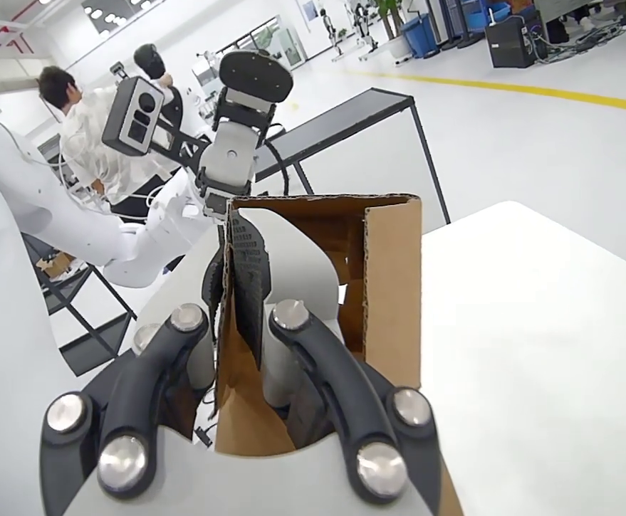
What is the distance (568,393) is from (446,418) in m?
0.153

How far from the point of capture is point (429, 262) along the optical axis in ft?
2.528

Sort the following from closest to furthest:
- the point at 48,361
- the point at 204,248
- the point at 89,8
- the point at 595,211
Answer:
1. the point at 204,248
2. the point at 48,361
3. the point at 595,211
4. the point at 89,8

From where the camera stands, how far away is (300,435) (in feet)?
0.283

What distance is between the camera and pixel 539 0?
3099 mm

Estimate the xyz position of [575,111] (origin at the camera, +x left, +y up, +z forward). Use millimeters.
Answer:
(-1713, 955, 2353)

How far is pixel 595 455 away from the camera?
408 mm

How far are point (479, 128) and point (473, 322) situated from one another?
259.3cm

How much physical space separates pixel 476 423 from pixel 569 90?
3047 mm

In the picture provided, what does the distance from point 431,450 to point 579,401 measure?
0.511 meters

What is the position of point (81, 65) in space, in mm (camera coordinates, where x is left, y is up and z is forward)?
(4019, 3343, 5147)

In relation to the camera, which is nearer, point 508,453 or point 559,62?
point 508,453

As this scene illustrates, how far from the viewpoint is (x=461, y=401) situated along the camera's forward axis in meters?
0.515

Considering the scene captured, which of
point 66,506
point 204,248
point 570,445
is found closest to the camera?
point 66,506

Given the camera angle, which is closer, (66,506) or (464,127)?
(66,506)

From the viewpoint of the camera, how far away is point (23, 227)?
43.3 cm

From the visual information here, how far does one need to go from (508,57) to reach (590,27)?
77.8 centimetres

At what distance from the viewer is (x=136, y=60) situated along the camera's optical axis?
1884mm

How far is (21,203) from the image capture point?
0.402 metres

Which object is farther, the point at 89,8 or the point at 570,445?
the point at 89,8

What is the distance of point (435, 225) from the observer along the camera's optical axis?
120.0 centimetres

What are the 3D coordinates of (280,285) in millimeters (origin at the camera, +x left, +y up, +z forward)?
(9, -7, 85)

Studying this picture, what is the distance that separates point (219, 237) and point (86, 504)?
0.078m
